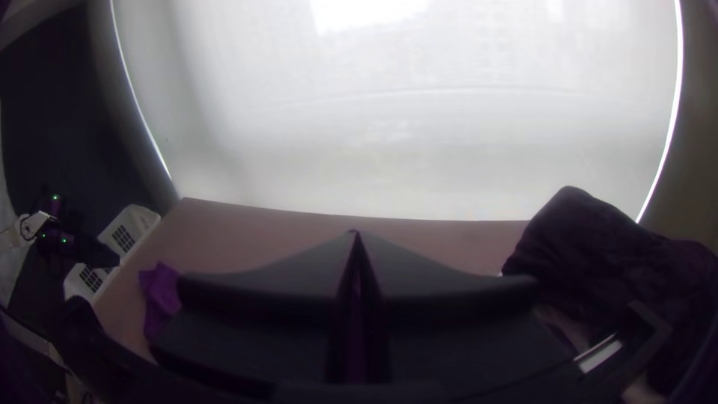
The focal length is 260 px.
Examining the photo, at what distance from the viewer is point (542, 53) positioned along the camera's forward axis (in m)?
0.357

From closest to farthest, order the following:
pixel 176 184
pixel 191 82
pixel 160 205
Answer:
pixel 191 82 → pixel 176 184 → pixel 160 205

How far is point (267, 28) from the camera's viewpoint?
1.629 feet

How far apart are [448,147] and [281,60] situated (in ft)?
1.392

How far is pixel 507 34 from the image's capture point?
0.368 m

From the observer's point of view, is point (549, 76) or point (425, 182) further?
point (425, 182)

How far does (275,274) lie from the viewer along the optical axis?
0.050 m

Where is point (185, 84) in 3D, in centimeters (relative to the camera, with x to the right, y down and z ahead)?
(-55.8, -28.1, 65.2)

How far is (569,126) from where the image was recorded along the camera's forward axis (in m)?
0.403

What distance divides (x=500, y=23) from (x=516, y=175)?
1.077ft

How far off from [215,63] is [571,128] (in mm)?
892

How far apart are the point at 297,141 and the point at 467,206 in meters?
0.455

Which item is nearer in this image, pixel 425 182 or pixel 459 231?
pixel 459 231

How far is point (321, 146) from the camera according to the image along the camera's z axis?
2.057ft

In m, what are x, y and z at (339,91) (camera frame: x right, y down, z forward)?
(-0.045, -0.174, 0.540)

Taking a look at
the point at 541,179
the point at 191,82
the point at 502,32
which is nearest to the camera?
the point at 502,32

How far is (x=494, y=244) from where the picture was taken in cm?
39.4

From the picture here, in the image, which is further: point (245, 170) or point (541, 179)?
point (245, 170)

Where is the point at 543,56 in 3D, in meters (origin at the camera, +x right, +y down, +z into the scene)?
(0.349, -0.219, 0.360)

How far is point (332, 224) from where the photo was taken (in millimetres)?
528

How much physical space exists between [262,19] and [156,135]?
0.791 m

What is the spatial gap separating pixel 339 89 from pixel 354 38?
118 mm

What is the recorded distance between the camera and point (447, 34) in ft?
1.343
